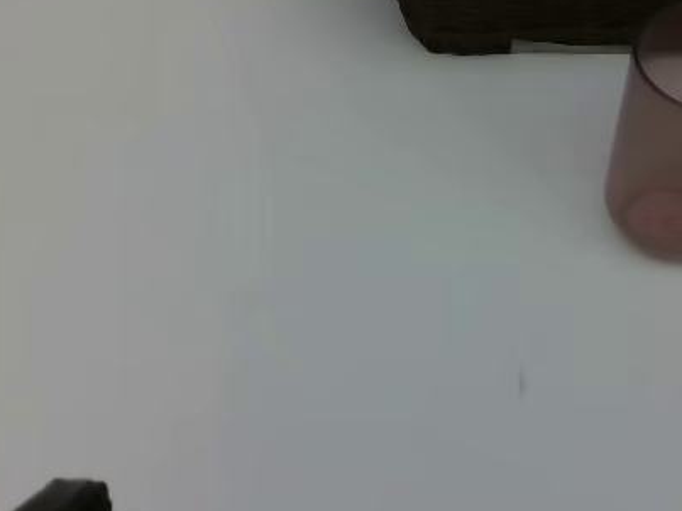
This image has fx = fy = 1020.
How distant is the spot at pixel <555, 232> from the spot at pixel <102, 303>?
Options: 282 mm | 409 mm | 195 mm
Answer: 195 mm
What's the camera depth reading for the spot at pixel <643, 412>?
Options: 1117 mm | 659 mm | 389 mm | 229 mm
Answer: 389 mm
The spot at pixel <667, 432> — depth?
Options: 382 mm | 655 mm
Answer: 382 mm
